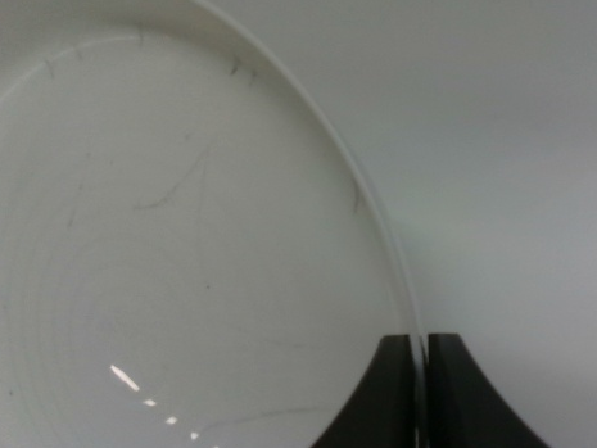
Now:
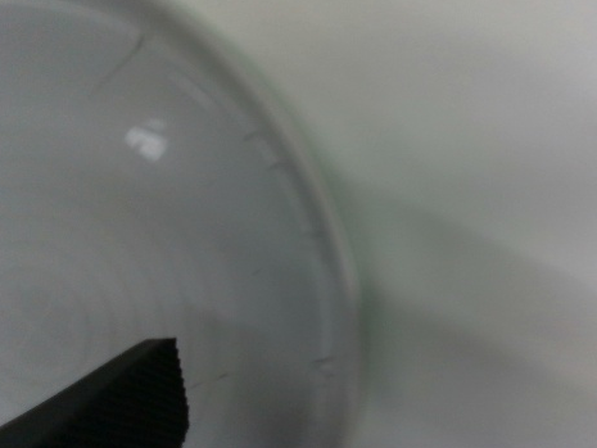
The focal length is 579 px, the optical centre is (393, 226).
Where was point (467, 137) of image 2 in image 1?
[395, 193]
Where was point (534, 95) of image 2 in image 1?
[425, 167]
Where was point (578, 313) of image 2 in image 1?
[470, 276]
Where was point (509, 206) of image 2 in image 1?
[422, 224]
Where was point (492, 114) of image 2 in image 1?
[406, 180]
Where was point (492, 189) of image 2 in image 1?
[412, 217]
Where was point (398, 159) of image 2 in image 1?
[362, 211]
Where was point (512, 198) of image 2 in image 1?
[424, 220]
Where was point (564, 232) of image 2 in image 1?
[454, 233]
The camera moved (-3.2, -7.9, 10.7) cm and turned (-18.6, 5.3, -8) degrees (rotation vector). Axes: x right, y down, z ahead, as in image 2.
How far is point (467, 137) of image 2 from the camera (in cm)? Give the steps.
Same point in image 1: (395, 193)
Lens distortion: small
Corrected for the turn = (395, 193) rotated by (18.6, -5.3, 8) degrees = (358, -10)
Shift in y = -10 - 137 = -147 px
Pixels from centre = -10 - 226 = -236 px
Depth = (focal length * move down - pixels from centre * move ahead) / shift = (579 * (-7.9) - (-236) * 10.7) / (-147) = (-4574.1 - (-2525.2)) / (-147) = -2048.9 / (-147) = 13.9 cm
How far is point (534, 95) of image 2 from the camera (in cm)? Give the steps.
Same point in image 1: (425, 167)
Lens distortion: small
Corrected for the turn = (425, 167) rotated by (18.6, -5.3, 8) degrees = (394, -34)
Shift in x = 394 - 534 = -140 px
Pixels from centre = 394 - 393 = 1 px
Depth = (focal length * move right - pixels from centre * move ahead) / shift = (579 * (-3.2) - 1 * 10.7) / (-140) = (-1852.8 - 10.7) / (-140) = -1863.5 / (-140) = 13.3 cm
